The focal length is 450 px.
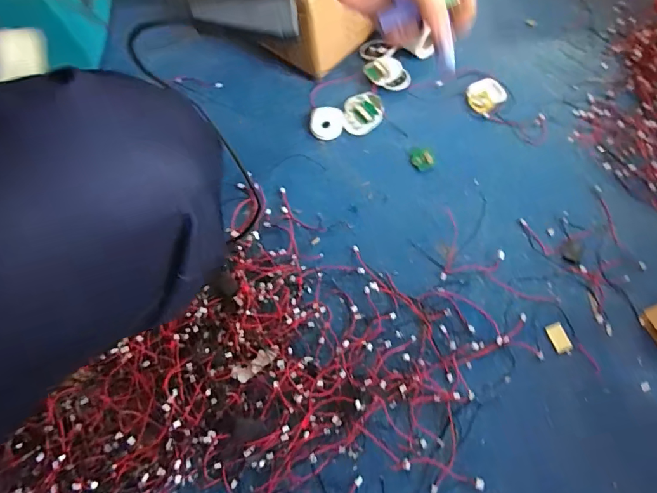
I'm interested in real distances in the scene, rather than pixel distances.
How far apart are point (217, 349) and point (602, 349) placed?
0.463 metres

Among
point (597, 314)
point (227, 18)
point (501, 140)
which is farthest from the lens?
point (501, 140)

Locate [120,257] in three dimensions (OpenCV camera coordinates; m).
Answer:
(-0.122, 0.006, 0.276)

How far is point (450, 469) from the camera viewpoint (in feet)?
1.599

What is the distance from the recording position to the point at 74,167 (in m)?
0.241

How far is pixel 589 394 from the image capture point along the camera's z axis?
1.662 feet

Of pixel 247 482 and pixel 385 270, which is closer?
pixel 247 482

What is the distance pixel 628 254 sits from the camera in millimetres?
566

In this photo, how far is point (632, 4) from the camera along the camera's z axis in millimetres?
750

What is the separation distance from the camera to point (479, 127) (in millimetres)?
676

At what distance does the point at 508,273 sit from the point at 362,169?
25.8cm

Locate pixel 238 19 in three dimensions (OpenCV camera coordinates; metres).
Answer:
(-0.058, -0.149, 0.290)

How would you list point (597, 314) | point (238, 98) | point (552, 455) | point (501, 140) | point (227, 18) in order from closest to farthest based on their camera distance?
point (227, 18) < point (552, 455) < point (597, 314) < point (501, 140) < point (238, 98)

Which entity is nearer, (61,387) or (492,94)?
(61,387)

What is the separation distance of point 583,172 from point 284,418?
1.744ft

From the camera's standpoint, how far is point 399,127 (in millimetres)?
684

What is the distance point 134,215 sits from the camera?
258 mm

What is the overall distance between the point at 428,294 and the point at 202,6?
16.46 inches

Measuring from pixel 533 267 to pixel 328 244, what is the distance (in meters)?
0.275

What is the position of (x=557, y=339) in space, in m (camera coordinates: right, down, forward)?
(0.281, 0.113, 0.534)

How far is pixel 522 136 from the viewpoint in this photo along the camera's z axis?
2.169 feet

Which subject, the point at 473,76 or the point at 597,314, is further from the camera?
the point at 473,76

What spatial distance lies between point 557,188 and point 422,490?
0.436 m
